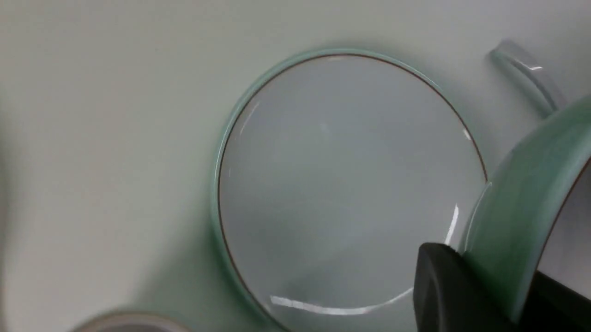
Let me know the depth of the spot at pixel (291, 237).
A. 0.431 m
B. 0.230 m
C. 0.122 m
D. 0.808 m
B
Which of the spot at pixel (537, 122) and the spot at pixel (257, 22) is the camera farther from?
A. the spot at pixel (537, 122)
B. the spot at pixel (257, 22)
A
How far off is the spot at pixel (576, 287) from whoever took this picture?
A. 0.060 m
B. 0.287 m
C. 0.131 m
B
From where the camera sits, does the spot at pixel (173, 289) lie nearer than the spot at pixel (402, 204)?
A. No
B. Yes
B
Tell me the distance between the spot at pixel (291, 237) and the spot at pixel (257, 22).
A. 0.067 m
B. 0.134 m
B
